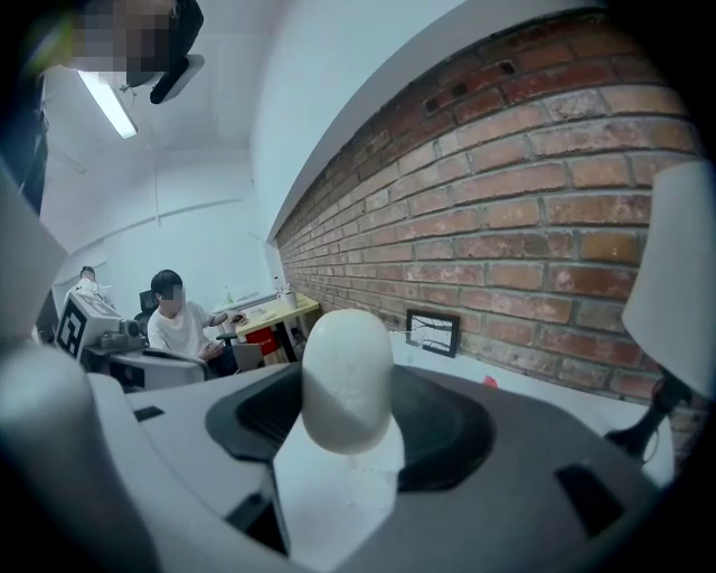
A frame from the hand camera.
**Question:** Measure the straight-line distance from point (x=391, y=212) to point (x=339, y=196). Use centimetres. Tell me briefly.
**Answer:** In the real scene, point (x=391, y=212) and point (x=339, y=196) are separated by 30 cm, point to point.

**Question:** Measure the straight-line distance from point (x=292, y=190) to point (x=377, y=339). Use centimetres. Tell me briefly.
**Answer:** In the real scene, point (x=292, y=190) and point (x=377, y=339) are separated by 91 cm, point to point.

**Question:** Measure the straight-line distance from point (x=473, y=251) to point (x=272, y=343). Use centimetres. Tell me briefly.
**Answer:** In the real scene, point (x=473, y=251) and point (x=272, y=343) are separated by 216 cm, point to point.

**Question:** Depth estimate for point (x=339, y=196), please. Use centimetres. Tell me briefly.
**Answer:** Point (x=339, y=196) lies at roughly 67 cm from the camera.

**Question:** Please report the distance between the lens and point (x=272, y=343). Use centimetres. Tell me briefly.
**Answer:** Point (x=272, y=343) has a depth from the camera of 190 cm.

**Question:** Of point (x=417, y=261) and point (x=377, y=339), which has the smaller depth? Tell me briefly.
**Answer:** Of point (x=417, y=261) and point (x=377, y=339), the shallower in depth is point (x=377, y=339).

